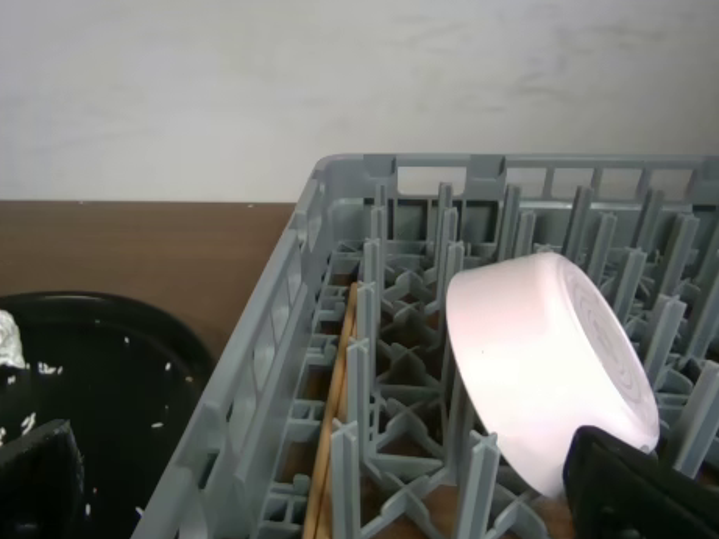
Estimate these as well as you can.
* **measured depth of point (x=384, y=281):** 45.6 cm.
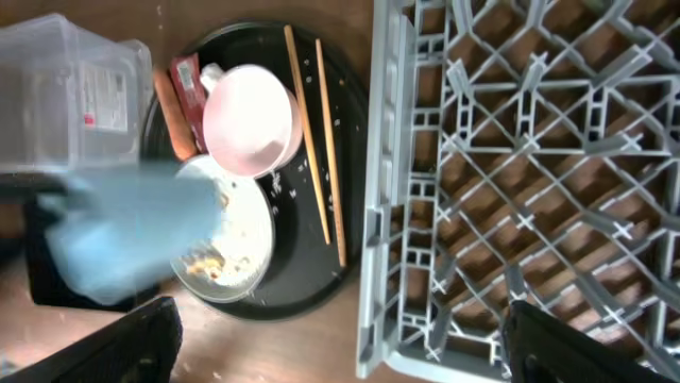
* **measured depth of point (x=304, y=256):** 40.7 cm.
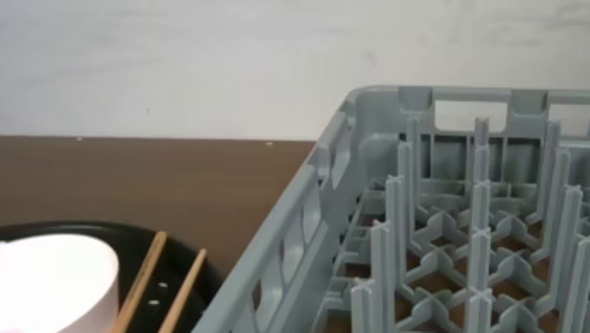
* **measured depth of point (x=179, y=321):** 38.0 cm.
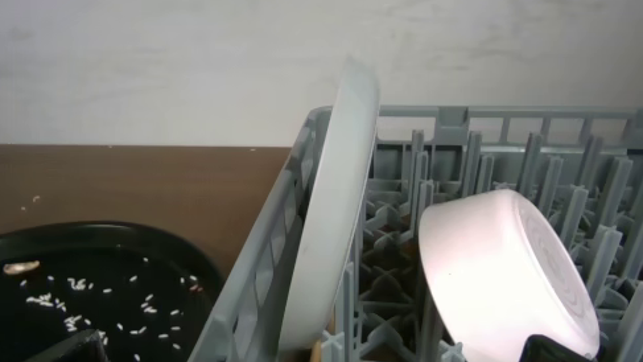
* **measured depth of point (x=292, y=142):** 64.9 cm.
